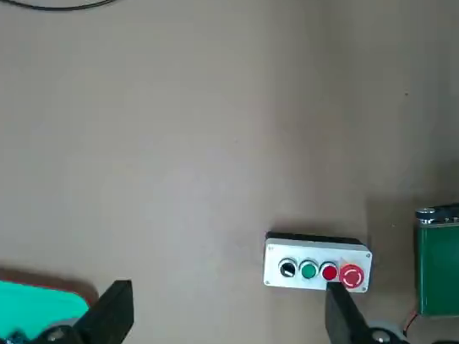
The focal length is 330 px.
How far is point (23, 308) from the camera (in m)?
0.602
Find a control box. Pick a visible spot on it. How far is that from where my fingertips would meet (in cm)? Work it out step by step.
Where the fingertips would meet: pixel (231, 286), depth ≈ 15.6 cm
Control box: pixel (315, 253), depth ≈ 52.6 cm
Forward = object depth - fingertip depth = 52.6 - 15.6 = 37.0 cm
Right of the fingertips ≈ 11.5 cm
Down from the fingertips ≈ 6.6 cm
Straight-line distance = √(forward² + right² + down²) = √(37.0² + 11.5² + 6.6²) = 39.3 cm
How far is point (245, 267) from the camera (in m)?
0.599
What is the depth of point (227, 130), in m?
0.567
